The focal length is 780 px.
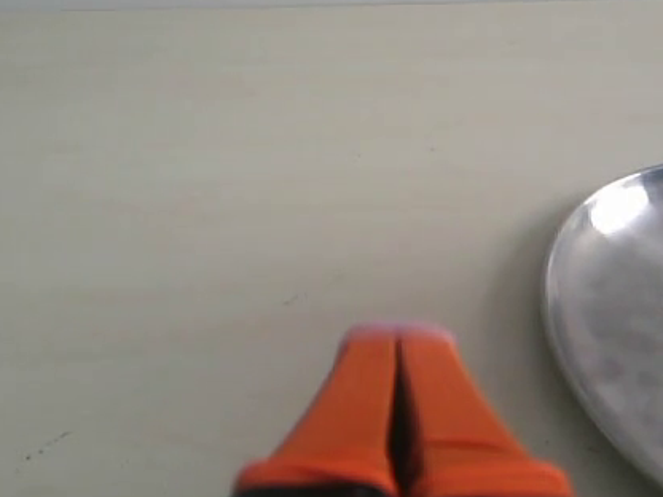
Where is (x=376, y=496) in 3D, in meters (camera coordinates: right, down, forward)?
(0.004, 0.023, 0.077)

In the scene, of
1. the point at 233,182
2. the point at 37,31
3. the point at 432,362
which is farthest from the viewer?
the point at 37,31

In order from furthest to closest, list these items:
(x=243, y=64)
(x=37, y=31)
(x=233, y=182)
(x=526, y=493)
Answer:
(x=37, y=31), (x=243, y=64), (x=233, y=182), (x=526, y=493)

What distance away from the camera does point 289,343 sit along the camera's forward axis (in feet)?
1.16

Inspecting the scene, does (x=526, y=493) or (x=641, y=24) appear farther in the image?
(x=641, y=24)

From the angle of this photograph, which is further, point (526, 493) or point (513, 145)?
point (513, 145)

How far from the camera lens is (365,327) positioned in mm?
359

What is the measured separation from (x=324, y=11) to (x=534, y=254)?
328 millimetres

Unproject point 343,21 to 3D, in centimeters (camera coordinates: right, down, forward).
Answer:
(0.9, -18.2, 61.7)

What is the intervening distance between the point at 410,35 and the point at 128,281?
1.029 feet

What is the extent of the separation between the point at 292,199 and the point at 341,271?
66mm

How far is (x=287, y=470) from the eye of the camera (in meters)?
0.08

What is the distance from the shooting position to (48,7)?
63.8 cm

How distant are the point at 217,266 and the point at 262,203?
0.178 feet

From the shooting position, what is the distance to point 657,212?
40.5cm

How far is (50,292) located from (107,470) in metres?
0.11

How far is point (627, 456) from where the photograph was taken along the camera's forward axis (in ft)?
0.91

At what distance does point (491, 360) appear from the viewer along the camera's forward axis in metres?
0.34

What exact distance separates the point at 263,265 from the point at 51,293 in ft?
0.32

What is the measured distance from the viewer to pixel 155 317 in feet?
1.21

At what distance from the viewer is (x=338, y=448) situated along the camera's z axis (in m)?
0.08

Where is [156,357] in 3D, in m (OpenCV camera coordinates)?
(-0.074, 0.046, 0.351)
